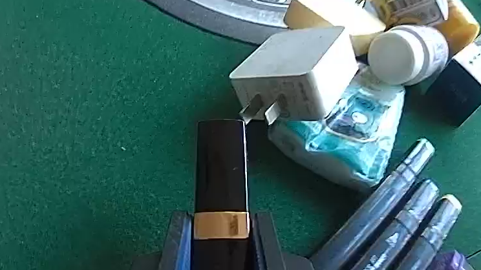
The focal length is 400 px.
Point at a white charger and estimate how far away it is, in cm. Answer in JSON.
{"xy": [300, 72], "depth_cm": 15.7}
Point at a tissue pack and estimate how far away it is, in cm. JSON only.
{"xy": [345, 143], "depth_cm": 17.1}
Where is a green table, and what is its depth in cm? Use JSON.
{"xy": [70, 82], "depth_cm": 18.1}
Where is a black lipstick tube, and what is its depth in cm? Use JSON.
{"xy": [220, 198], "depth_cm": 11.9}
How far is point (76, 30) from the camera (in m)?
0.202
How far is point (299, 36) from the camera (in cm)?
18.8
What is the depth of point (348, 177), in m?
0.167
